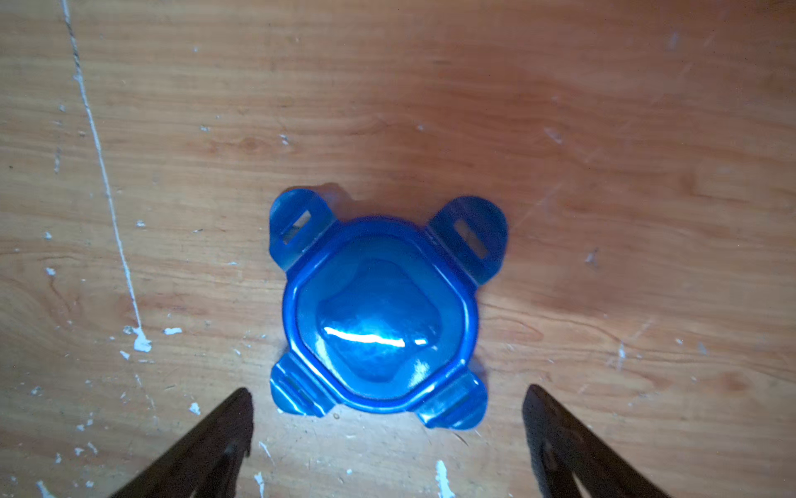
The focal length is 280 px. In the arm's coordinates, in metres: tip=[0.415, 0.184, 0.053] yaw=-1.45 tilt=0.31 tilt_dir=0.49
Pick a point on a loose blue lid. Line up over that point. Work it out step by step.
Loose blue lid: at (379, 319)
Spot straight below the gripper: (398, 356)
Offset right in the picture ≈ -0.009 m
Offset up in the picture ≈ 0.016 m
Picture right, in the arm's axes = (cos(yaw), sin(yaw)) = (cos(-1.45), sin(-1.45)) = (0.121, -0.993)
Picture up, in the arm's axes = (-sin(yaw), cos(yaw)) = (0.993, 0.121)
Move = offset right * picture right + offset up * picture up = -0.009 * (0.121, -0.993) + 0.016 * (0.993, 0.121) = (0.015, 0.011) m
Goal = tip + move = (0.415, 0.184) + (0.015, 0.011) = (0.430, 0.195) m
Distance to move = sqrt(0.015^2 + 0.011^2) = 0.019 m
Lined up before moving (within 0.02 m)? 0.019 < 0.02, so yes
